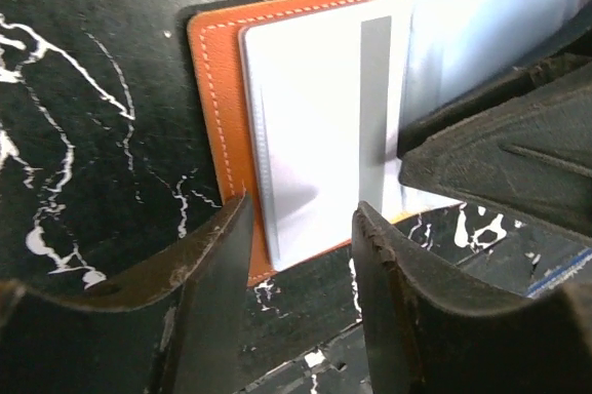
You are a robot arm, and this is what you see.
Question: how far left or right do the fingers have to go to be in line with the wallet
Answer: right 0.4 inches

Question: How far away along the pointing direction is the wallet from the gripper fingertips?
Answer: ~1.1 inches

